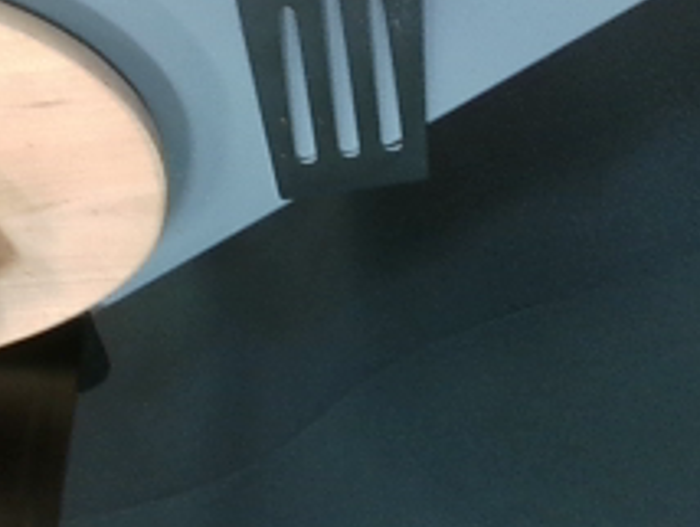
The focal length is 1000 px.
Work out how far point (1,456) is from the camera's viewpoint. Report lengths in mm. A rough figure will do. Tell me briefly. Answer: Looks like 263 mm.
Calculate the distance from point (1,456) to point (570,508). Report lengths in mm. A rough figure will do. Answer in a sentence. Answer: It comes to 186 mm.
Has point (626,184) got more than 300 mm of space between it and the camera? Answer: yep
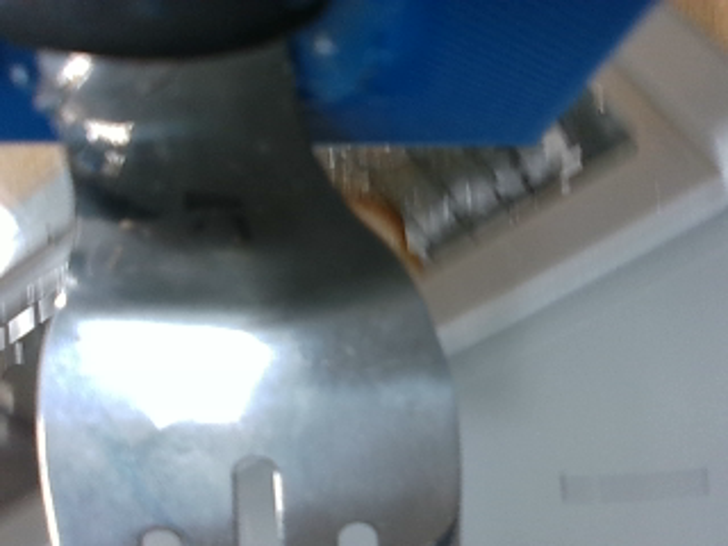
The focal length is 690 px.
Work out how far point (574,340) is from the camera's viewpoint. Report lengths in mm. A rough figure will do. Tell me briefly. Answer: Looks like 167 mm.
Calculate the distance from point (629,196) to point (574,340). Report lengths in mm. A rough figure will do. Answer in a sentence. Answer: It comes to 36 mm.
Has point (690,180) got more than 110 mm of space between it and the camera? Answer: yep
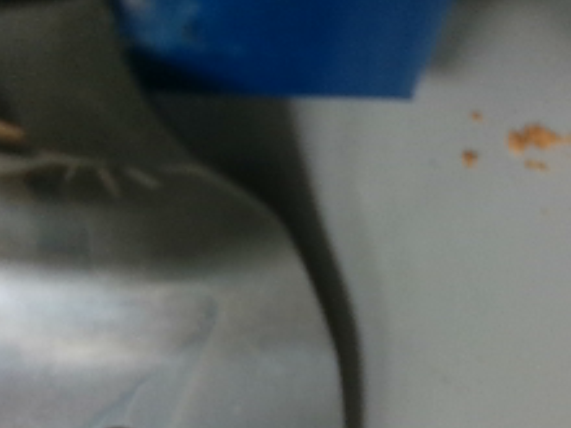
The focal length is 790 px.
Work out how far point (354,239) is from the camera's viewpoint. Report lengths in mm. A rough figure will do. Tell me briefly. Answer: Looks like 75 mm.
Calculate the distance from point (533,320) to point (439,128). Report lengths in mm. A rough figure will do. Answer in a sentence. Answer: It comes to 21 mm.
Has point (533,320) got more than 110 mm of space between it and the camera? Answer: nope
